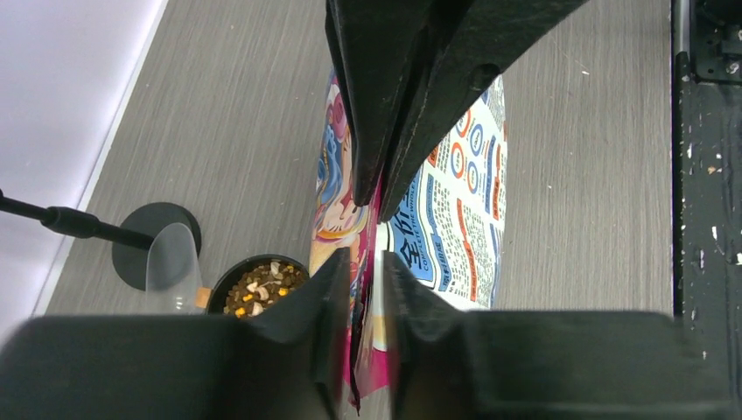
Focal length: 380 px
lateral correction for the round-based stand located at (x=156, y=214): left
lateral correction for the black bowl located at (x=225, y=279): left
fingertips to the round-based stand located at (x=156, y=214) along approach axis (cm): 21.4
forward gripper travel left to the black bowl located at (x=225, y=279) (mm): 119
